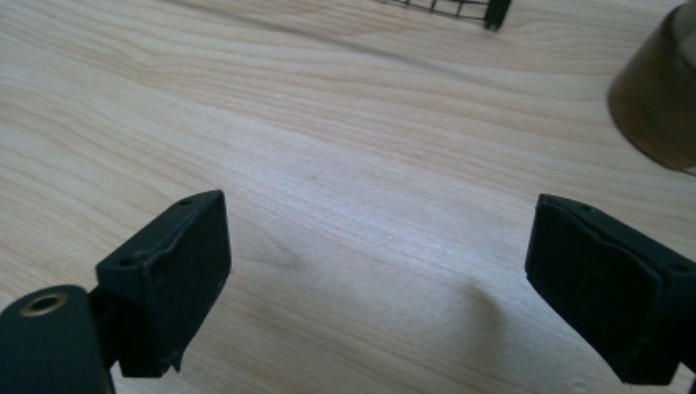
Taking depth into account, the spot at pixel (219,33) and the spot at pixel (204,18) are 1.5 centimeters apart.
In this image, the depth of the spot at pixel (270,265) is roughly 11.7 centimeters.
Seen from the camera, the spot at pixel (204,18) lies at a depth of 17.9 centimeters.
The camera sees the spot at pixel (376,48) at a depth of 16.7 centimeters.
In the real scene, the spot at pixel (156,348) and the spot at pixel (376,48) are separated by 15.1 centimeters, point to point.
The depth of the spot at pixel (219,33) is 17.3 centimeters.
